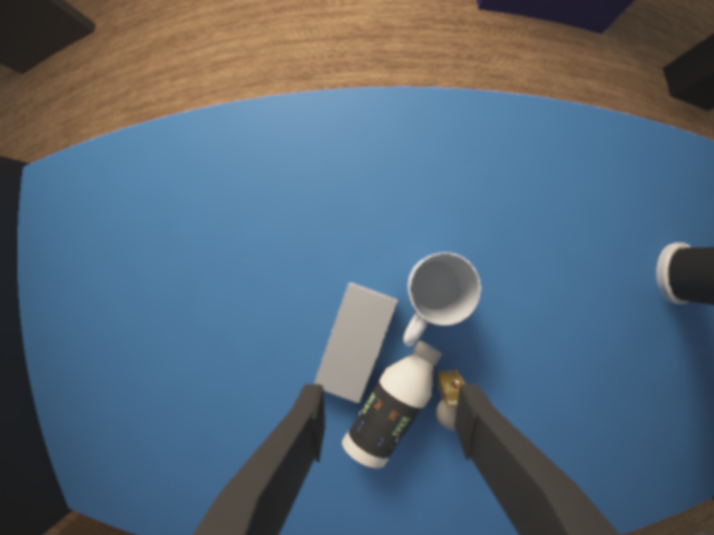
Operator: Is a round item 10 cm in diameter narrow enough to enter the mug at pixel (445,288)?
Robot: No
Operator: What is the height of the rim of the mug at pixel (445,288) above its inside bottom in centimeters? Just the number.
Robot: 7
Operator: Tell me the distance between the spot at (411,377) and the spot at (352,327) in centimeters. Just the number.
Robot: 9
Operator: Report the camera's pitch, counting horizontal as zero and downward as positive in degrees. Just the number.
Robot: 85
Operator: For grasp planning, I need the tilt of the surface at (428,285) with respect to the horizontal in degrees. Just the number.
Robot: 0
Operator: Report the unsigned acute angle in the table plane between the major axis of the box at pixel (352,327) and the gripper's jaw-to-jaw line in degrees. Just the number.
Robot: 71
